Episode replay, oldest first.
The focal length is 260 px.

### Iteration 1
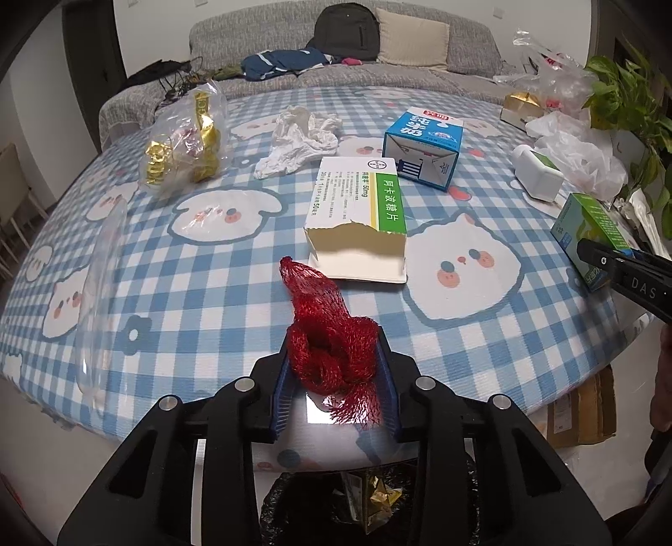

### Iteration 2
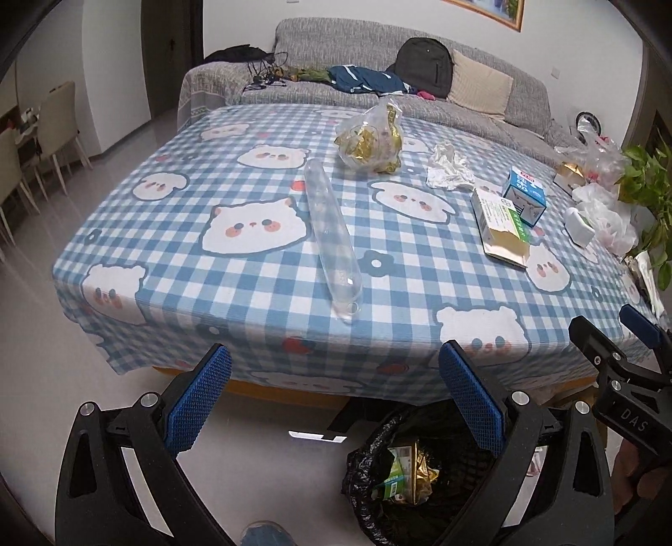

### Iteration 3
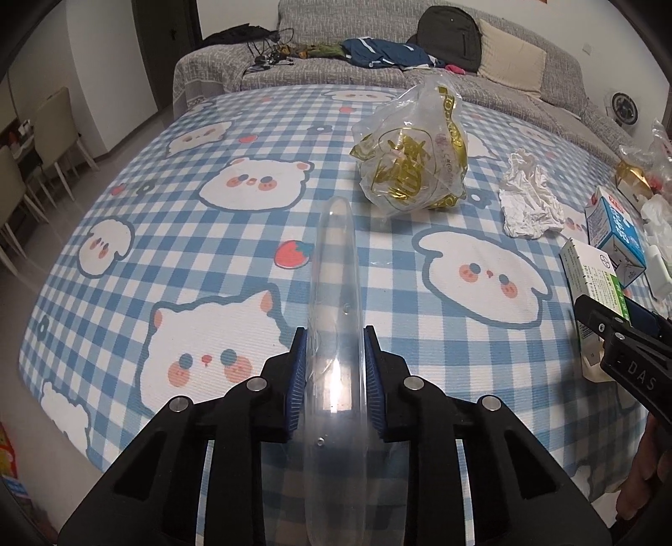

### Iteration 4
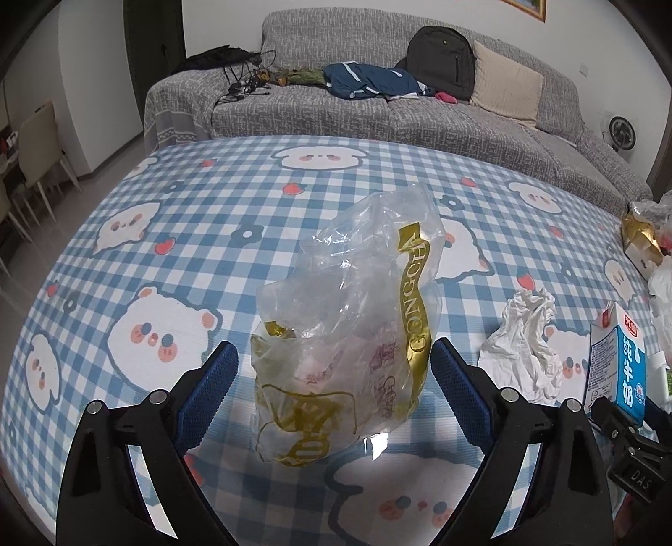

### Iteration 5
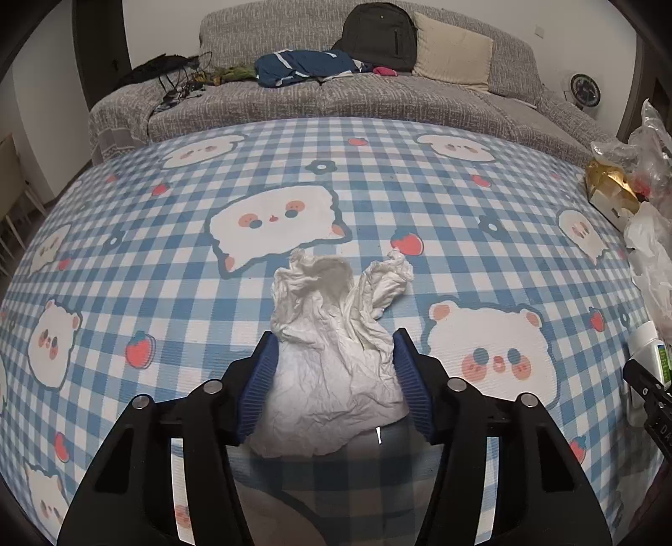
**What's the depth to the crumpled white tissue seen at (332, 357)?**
Approximately 0.115 metres.

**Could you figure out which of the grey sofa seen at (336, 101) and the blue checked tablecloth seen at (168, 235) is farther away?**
The grey sofa is further.

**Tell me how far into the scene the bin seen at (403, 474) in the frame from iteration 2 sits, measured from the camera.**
About 0.394 metres from the camera.

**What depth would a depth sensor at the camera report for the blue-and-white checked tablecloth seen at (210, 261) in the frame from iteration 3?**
Estimated at 0.162 metres.

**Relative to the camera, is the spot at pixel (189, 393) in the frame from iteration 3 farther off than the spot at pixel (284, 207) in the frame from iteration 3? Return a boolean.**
false

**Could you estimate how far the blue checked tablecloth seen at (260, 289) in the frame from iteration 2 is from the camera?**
The blue checked tablecloth seen at (260, 289) in the frame from iteration 2 sits about 0.191 metres away.

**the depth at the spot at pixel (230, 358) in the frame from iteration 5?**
About 0.123 metres from the camera.

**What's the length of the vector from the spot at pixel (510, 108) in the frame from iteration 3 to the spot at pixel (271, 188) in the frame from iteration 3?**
Somewhere around 0.965 metres.

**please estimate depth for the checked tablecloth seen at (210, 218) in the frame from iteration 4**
About 0.231 metres.

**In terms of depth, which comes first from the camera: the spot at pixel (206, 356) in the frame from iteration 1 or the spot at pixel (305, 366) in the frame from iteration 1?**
The nearer one is the spot at pixel (305, 366) in the frame from iteration 1.

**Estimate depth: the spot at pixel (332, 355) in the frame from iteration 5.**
Estimated at 0.115 metres.

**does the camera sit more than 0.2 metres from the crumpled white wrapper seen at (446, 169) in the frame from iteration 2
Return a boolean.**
true

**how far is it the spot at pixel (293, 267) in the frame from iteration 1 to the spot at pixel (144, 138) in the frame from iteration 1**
Approximately 0.516 metres.

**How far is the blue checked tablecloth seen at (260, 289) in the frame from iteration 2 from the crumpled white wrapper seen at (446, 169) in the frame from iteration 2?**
Roughly 0.311 metres in a straight line.

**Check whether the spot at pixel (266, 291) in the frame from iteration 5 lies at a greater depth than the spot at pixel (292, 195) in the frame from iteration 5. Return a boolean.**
false

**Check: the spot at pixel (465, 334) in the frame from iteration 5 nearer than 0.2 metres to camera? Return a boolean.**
true

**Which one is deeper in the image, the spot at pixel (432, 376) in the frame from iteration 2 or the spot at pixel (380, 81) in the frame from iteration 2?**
The spot at pixel (380, 81) in the frame from iteration 2, by depth.

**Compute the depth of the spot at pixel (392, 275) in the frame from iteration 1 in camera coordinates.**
The spot at pixel (392, 275) in the frame from iteration 1 sits about 0.148 metres away.

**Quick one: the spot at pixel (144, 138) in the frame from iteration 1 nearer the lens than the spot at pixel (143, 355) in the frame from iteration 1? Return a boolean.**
false

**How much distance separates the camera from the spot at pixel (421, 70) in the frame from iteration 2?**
Approximately 1.052 metres.

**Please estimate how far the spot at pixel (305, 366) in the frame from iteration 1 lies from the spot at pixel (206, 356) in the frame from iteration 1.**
About 0.065 metres apart.

